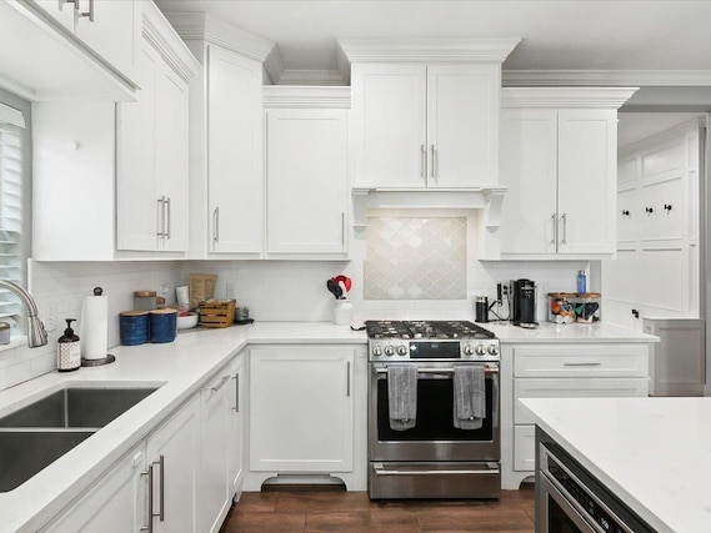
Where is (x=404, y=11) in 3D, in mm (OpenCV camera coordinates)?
(264, -1382, 2658)

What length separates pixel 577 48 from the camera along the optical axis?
3101mm

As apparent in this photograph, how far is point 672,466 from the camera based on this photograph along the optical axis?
107 cm

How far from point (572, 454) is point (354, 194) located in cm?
212

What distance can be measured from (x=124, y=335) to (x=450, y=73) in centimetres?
242

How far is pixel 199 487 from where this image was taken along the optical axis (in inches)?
77.7

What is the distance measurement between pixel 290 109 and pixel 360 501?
239 cm

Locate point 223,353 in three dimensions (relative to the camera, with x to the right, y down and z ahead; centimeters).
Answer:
(-63, 42, 233)

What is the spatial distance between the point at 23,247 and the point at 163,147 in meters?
0.79

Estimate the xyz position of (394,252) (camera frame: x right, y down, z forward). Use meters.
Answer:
(0.27, -0.10, 3.48)

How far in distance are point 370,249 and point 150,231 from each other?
163cm

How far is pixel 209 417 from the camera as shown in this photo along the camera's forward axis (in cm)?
210

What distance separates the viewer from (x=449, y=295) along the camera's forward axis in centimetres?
351

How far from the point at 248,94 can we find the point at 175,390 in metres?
1.97

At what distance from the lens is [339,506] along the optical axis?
107 inches

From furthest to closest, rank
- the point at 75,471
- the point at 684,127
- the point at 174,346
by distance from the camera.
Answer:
the point at 684,127 → the point at 174,346 → the point at 75,471

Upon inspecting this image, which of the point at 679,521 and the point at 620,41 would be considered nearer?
the point at 679,521

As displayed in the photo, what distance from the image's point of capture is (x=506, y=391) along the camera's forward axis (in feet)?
9.42

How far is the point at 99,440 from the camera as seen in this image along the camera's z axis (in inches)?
49.5

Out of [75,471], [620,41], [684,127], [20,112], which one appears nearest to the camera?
[75,471]

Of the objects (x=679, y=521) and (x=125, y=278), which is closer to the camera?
(x=679, y=521)

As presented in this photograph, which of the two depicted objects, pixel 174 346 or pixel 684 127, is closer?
pixel 174 346

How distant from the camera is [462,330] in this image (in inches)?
118
